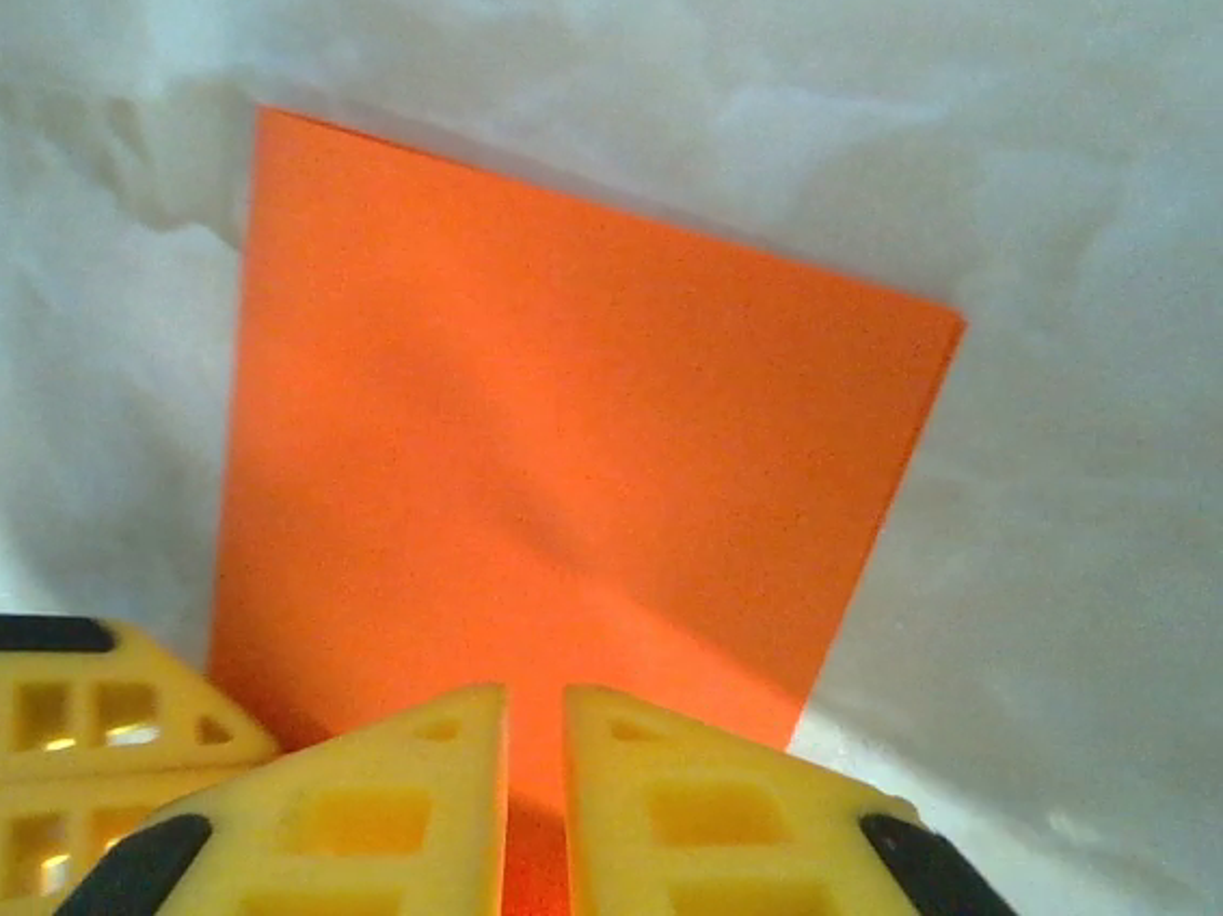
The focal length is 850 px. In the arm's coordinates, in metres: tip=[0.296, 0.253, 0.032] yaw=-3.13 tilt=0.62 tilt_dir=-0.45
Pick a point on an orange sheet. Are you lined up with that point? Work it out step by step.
Orange sheet: at (558, 439)
Spot straight below the gripper: (625, 649)
Gap right in the picture ≈ -0.010 m
Gap up in the picture ≈ 0.027 m
Picture right, in the arm's axes = (cos(yaw), sin(yaw)) = (cos(-3.13), sin(-3.13)) = (-1.000, -0.012)
Picture up, in the arm's axes = (-sin(yaw), cos(yaw)) = (0.012, -1.000)
Move = gap right × picture right + gap up × picture up = -0.010 × (-1.000, -0.012) + 0.027 × (0.012, -1.000) = (0.010, -0.027) m
Goal = tip + move = (0.296, 0.253) + (0.010, -0.027) = (0.306, 0.226) m
Length of the move = √(0.010² + (-0.027)²) = 0.029 m
Lined up (within 0.02 m)? 0.029 ≥ 0.02, so no
